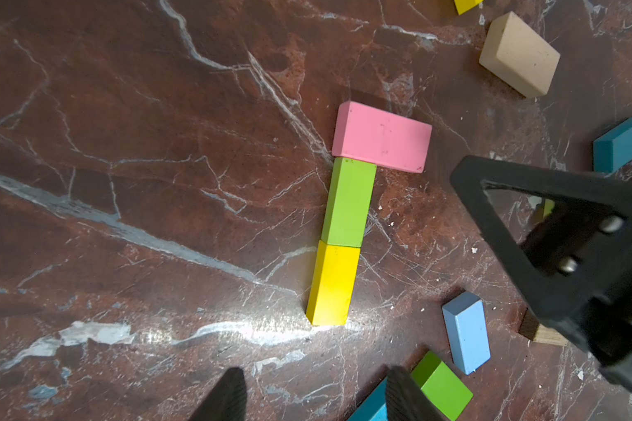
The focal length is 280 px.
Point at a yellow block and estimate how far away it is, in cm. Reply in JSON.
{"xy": [332, 278], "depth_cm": 17.5}
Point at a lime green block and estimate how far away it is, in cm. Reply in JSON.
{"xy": [344, 223], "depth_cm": 17.0}
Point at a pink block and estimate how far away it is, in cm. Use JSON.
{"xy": [377, 137], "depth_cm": 16.5}
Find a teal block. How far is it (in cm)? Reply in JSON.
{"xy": [624, 142], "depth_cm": 25.5}
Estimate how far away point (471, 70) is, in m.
0.198
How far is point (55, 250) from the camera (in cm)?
13.3
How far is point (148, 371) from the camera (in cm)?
15.8
